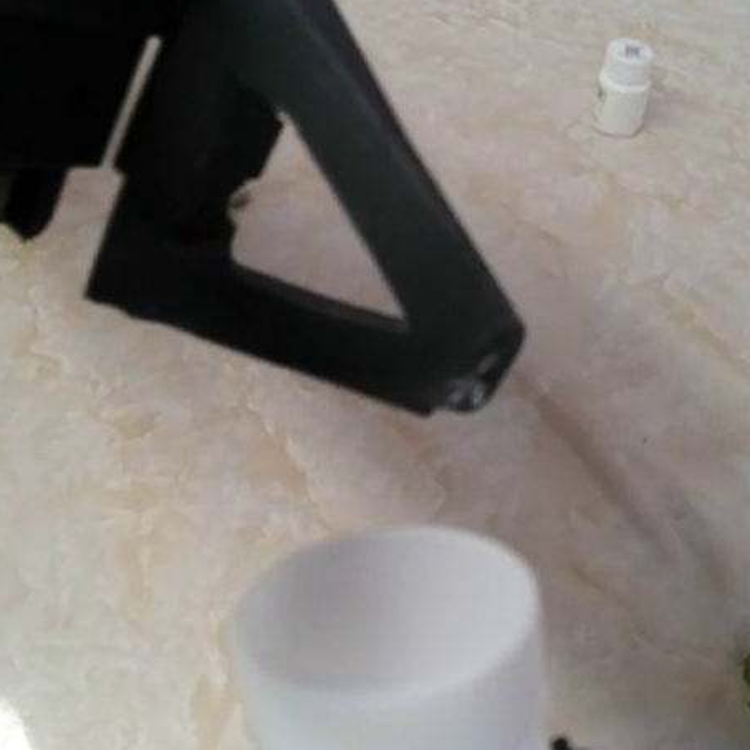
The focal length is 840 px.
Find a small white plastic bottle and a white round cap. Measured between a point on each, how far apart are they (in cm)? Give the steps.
Small white plastic bottle: at (626, 83), depth ≈ 43.8 cm
White round cap: at (394, 641), depth ≈ 6.8 cm
Gap across the image ≈ 21.6 cm
Depth gap = 43.8 - 6.8 = 37.0 cm
Straight-line distance = √(gap across the image² + depth gap²) = √(21.6² + 37.0²) = 42.8 cm
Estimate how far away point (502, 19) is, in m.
0.555
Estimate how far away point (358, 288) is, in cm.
40.3
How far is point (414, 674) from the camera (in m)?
0.064
